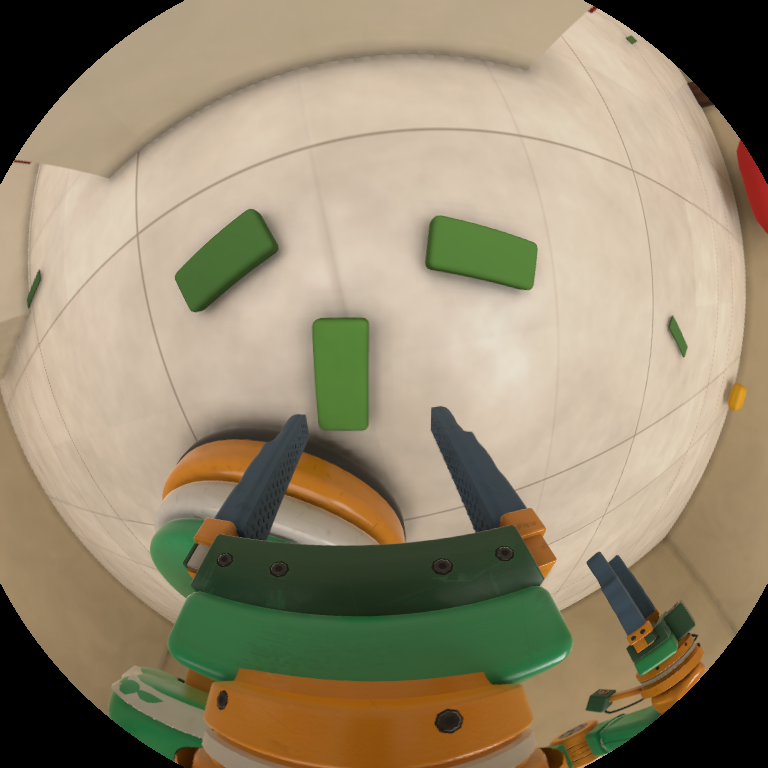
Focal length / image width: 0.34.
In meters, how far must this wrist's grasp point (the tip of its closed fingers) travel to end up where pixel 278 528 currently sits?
0.157

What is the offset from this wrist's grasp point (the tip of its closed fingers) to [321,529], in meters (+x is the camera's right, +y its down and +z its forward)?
(-0.053, 0.122, 0.064)

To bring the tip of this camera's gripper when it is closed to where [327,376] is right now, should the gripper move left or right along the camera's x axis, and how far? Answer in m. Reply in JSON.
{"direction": "left", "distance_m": 0.055}

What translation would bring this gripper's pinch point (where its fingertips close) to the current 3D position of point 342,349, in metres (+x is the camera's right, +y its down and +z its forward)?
(-0.036, -0.063, 0.120)

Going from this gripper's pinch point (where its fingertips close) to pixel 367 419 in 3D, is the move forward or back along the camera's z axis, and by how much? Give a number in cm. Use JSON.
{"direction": "forward", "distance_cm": 15.5}

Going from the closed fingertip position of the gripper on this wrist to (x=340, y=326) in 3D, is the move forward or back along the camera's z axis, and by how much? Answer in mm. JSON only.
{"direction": "forward", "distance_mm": 111}

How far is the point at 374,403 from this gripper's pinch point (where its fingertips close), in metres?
0.180

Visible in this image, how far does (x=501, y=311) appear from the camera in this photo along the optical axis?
31.1cm

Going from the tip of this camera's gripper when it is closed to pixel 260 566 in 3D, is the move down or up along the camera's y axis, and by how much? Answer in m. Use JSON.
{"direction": "down", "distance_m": 0.018}

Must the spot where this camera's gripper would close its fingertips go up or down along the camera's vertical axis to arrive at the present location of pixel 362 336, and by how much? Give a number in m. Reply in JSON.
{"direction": "up", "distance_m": 0.077}

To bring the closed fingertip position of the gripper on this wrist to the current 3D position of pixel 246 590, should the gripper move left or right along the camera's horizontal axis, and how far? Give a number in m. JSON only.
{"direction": "left", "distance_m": 0.020}

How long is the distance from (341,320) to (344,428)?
0.133 m

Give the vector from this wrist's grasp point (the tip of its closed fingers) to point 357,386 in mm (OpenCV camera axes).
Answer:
(-21, -22, 136)

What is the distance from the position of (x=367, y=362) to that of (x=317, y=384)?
64mm

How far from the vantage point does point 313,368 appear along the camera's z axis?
1.065 feet

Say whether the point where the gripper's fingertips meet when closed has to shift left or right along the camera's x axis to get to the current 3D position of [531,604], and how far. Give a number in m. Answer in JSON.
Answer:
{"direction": "right", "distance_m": 0.039}

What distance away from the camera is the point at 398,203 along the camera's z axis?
0.850 feet

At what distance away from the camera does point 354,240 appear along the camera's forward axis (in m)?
0.273

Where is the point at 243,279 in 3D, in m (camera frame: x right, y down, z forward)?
(-0.177, -0.132, 0.278)

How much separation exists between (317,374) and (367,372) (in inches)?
2.29
